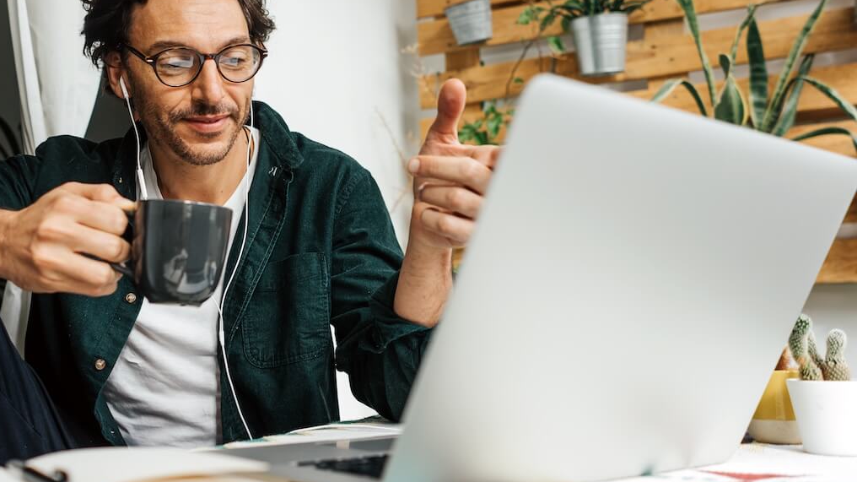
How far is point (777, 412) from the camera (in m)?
0.94
